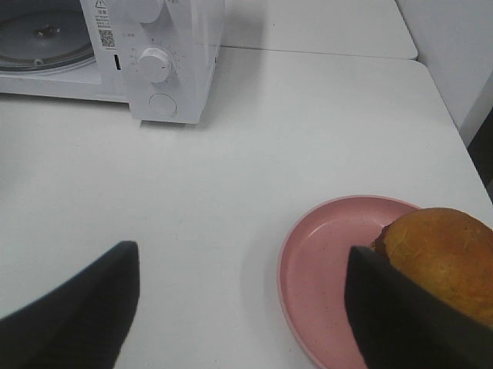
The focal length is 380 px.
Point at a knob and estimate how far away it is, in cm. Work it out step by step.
Position in the image: (155, 61)
Edges: (143, 76), (166, 53)
Size in the image = √((166 − 143)² + (76 − 53)²) = 33 px
True size ≈ 3.9 cm
Depth = focal length × true size / size in the image = 380 × 3.9 / 33 = 44.9 cm
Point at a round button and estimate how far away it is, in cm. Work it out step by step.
Position in the image: (162, 103)
Edges: (149, 99), (176, 108)
Size in the image = √((176 − 149)² + (108 − 99)²) = 28 px
True size ≈ 3.6 cm
Depth = focal length × true size / size in the image = 380 × 3.6 / 28 = 48.9 cm
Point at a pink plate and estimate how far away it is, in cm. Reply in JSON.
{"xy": [312, 265], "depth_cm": 38.7}
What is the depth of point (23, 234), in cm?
40.9
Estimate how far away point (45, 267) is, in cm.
38.4
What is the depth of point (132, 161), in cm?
49.0
